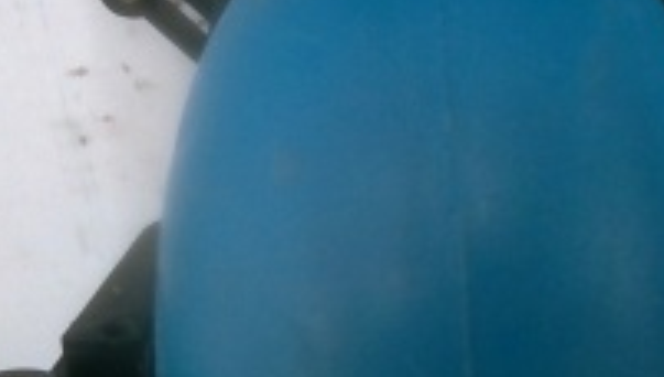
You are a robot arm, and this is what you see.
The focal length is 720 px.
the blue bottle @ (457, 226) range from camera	7 cm
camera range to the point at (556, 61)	7 cm
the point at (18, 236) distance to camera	36 cm
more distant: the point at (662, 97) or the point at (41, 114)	the point at (41, 114)
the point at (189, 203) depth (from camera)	7 cm
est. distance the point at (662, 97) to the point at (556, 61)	1 cm
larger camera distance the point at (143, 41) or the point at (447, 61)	the point at (143, 41)
